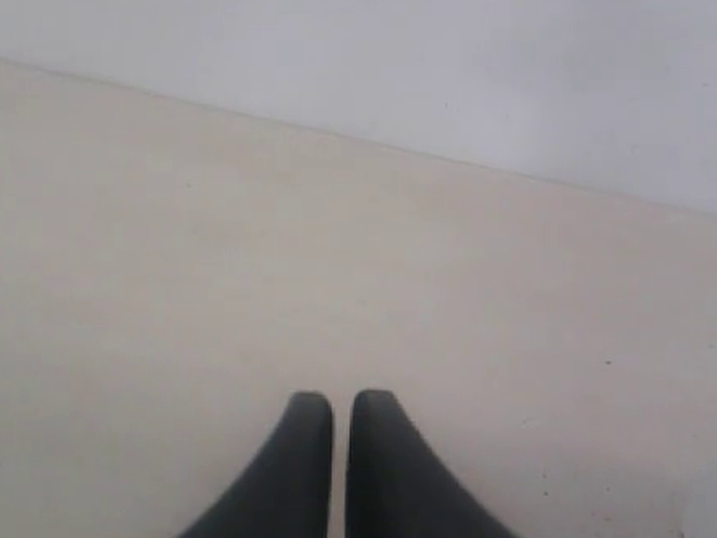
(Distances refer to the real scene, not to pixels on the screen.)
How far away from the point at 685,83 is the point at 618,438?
1.218 ft

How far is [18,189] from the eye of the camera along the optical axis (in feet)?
1.726

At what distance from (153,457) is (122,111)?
0.380 m

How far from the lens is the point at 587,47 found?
0.668m

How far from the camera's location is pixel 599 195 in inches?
28.45

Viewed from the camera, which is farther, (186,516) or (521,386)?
(521,386)

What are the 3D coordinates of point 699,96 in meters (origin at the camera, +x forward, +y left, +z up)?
(0.688, -0.291, 0.147)

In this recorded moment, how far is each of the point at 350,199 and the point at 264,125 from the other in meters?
0.132

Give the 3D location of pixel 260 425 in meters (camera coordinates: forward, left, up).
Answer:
(0.390, 0.048, -0.076)

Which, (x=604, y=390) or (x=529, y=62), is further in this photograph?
(x=529, y=62)

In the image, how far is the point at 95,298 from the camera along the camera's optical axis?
0.446 m

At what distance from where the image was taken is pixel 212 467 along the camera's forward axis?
0.362 m

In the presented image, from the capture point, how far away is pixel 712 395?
1.620 ft

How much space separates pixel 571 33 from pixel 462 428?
387mm

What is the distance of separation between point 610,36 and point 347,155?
23.7 cm

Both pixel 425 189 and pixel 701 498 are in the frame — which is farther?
pixel 425 189

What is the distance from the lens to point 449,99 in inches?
27.43

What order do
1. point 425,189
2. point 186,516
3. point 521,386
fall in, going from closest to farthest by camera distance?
point 186,516
point 521,386
point 425,189

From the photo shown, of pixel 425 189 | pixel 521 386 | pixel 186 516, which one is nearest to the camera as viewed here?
pixel 186 516

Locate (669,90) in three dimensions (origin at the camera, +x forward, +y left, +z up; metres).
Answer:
(0.686, -0.264, 0.152)

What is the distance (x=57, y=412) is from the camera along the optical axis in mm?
372

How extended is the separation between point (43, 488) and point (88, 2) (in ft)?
1.509

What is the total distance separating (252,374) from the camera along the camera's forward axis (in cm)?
42.0
